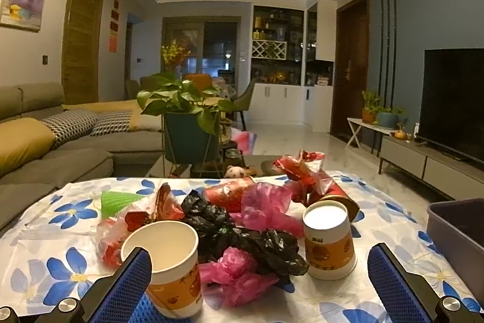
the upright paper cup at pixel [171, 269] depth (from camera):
7.9 inches
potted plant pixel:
[184, 119]
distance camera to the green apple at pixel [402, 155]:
Green apple not visible
